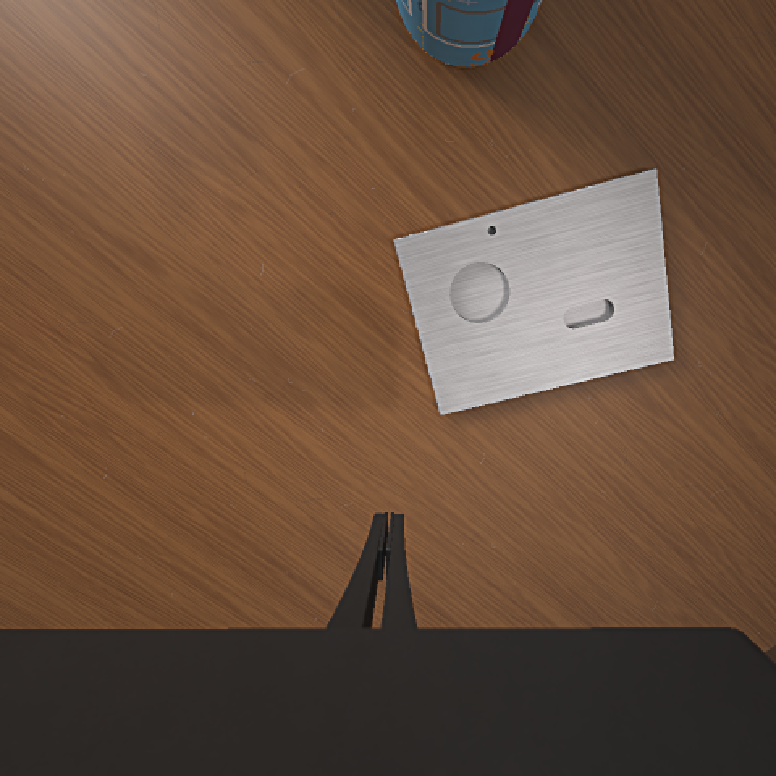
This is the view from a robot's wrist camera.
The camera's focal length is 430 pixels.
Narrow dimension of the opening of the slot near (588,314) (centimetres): 1.3
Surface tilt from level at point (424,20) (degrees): 90
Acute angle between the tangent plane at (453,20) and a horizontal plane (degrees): 90
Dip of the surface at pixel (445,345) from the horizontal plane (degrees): 0
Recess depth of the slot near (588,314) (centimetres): 0.7
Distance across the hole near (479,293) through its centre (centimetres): 3.5
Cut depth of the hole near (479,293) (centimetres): 0.7
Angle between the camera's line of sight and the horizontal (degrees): 72
